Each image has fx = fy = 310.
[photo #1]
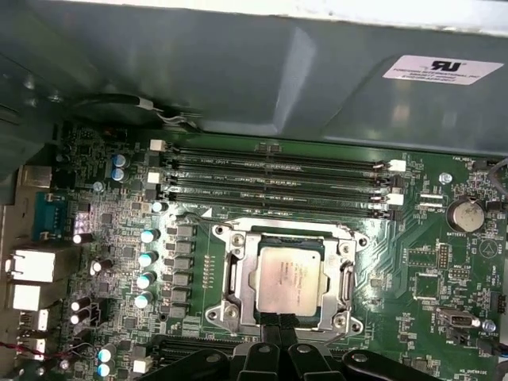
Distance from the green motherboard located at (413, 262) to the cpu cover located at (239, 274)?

approximately 11.5 cm

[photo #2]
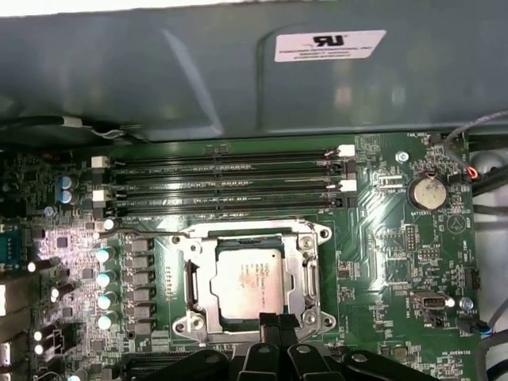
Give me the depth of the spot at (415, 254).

approximately 19.8 cm

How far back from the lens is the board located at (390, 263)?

approximately 19.8 cm

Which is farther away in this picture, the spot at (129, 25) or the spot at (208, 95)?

the spot at (208, 95)

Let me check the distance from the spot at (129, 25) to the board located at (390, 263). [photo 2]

approximately 18.9 cm

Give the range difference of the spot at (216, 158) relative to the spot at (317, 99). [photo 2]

approximately 6.2 cm

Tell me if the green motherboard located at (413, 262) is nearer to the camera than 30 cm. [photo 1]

yes

